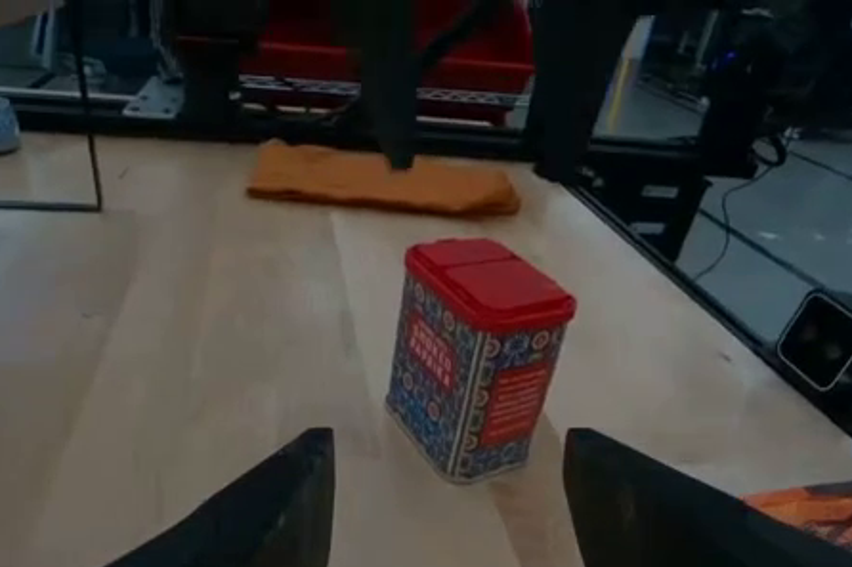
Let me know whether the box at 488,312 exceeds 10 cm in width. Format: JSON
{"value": false}
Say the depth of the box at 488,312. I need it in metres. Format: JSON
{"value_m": 0.218}
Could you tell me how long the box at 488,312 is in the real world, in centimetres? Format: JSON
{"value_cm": 10.1}
